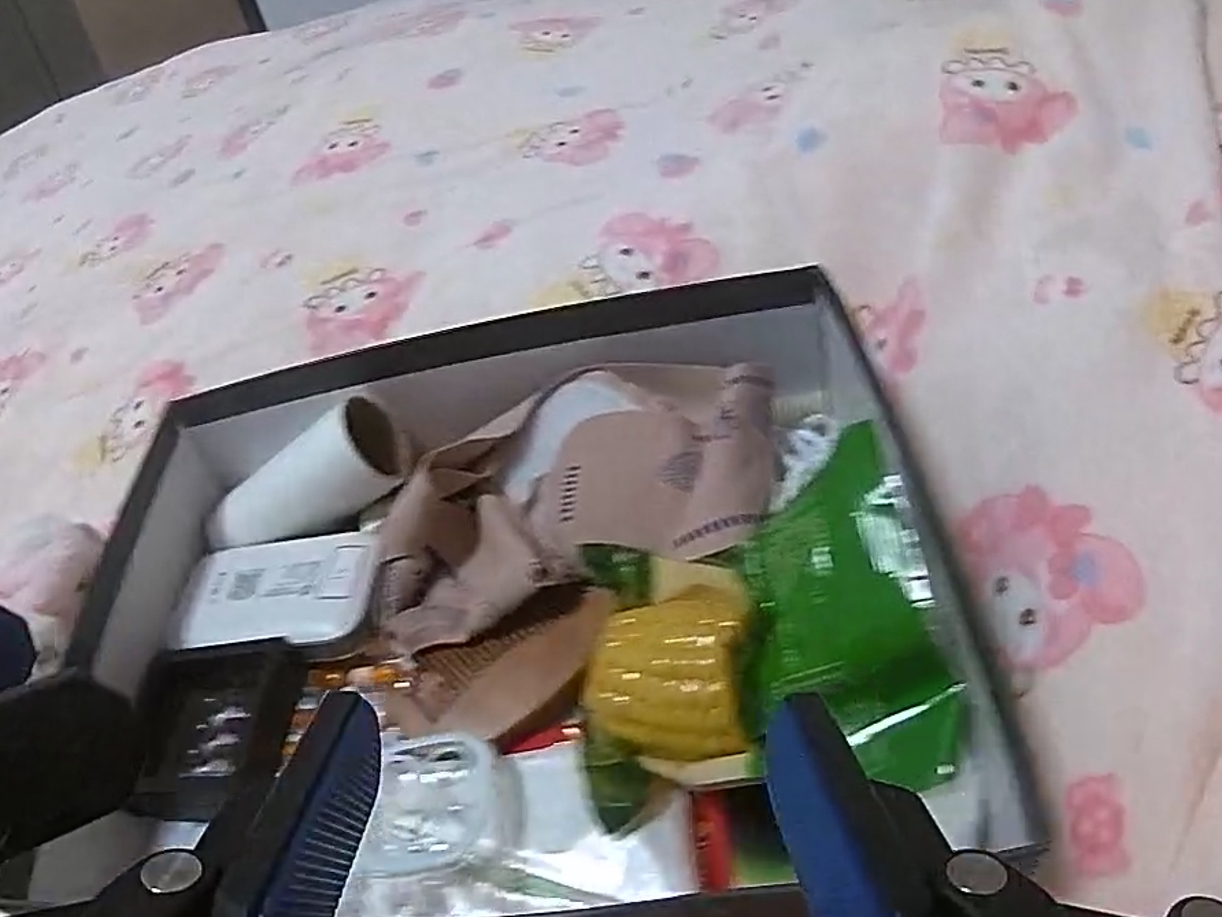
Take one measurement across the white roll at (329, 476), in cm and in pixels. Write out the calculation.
Real span ≈ 8.4 cm
Opposite edges: (249, 545), (394, 423)
Span in pixels = √((394 - 249)² + (545 - 423)²) = 189 px
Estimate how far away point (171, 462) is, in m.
0.35
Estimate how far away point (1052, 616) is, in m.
0.25
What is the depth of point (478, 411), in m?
0.36
